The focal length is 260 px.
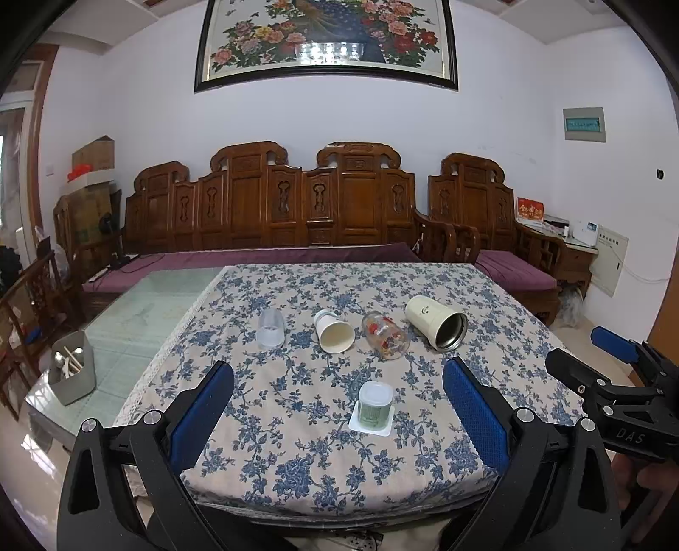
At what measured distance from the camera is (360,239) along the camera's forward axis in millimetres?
1575

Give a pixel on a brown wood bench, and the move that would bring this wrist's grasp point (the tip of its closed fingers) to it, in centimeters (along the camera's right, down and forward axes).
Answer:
[272, 204], offset (-41.5, -55.6, 139.0)

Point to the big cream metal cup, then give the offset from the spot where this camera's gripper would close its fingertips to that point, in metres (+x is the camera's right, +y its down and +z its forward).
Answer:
(436, 322), offset (0.189, 0.032, 0.350)

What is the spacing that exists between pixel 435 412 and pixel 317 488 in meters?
0.22

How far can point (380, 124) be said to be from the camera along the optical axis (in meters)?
1.41

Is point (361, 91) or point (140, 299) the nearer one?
point (140, 299)

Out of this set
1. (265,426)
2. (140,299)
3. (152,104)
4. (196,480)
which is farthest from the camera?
(152,104)

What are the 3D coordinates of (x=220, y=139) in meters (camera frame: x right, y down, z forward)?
(-0.790, -0.989, 1.400)

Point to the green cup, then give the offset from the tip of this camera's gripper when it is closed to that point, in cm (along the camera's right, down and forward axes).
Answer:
[374,407], offset (4.7, 12.3, 18.8)

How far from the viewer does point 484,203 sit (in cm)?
154.3

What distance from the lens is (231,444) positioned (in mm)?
305

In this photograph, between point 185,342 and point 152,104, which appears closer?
point 185,342

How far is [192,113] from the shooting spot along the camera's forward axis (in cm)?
129.3

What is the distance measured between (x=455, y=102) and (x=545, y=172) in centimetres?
96.2

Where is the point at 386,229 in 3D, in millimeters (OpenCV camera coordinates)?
(293, -366, 1568)

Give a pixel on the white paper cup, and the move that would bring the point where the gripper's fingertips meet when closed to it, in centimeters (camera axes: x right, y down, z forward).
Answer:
[334,331], offset (-0.9, 4.8, 36.9)

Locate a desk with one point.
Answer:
(488, 382)

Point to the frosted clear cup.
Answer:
(270, 329)

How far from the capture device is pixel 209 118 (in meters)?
1.33

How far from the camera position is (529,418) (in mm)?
63

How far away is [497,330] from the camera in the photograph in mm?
564

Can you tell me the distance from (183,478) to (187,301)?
0.56 meters

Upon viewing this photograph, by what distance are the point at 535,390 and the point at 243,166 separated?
69.23 inches
